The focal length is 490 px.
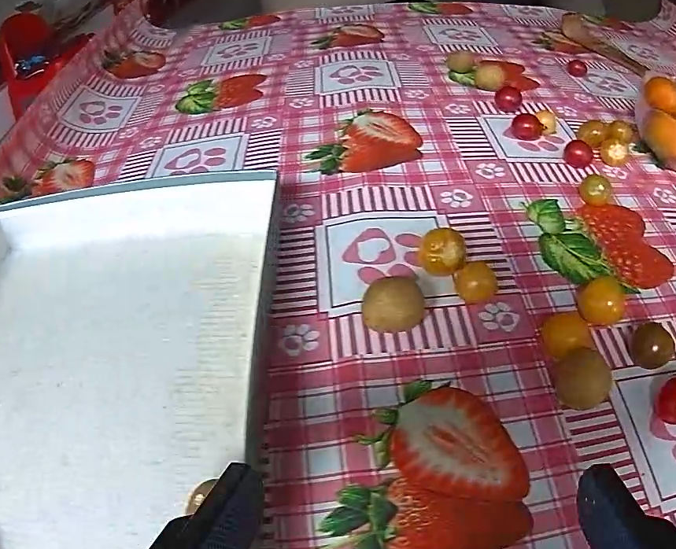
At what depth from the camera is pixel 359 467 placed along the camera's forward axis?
0.179 m

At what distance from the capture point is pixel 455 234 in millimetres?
236

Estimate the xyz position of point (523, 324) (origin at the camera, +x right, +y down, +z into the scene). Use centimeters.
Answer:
(8.9, 2.3, 22.1)

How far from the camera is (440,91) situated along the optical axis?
399 millimetres

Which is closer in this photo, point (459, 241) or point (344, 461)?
point (344, 461)

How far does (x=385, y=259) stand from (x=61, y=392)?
0.181 m

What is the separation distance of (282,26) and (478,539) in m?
0.593

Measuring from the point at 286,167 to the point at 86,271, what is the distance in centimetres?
14.8

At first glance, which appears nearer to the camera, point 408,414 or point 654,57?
point 408,414

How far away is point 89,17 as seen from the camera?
2.213 m

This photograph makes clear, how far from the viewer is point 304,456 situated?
0.186 meters

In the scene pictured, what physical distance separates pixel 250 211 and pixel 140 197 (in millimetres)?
70

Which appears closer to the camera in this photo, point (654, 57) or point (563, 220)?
point (563, 220)

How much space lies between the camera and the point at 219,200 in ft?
0.894

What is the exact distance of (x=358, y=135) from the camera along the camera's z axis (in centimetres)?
34.5

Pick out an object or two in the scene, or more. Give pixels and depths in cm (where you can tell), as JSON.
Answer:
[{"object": "white tray", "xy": [258, 306], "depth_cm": 19.8}, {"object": "brown kiwi", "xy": [201, 496]}]

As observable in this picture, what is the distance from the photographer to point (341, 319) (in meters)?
0.231

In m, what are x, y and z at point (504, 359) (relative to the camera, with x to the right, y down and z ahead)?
(0.075, 0.038, 0.208)
